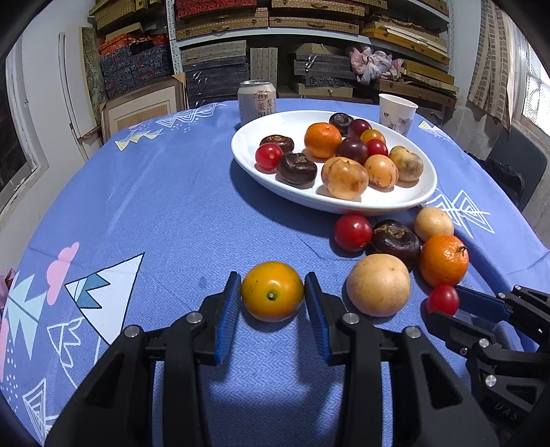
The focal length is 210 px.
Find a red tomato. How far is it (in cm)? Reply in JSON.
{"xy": [352, 228], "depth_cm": 14.7}
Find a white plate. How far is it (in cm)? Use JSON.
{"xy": [293, 124], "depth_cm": 30.7}
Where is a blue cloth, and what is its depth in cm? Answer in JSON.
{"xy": [147, 231], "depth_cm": 18.3}
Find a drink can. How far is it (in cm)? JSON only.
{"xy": [256, 95], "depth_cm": 28.5}
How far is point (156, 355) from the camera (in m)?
0.062
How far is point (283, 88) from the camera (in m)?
1.186
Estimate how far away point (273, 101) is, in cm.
30.4
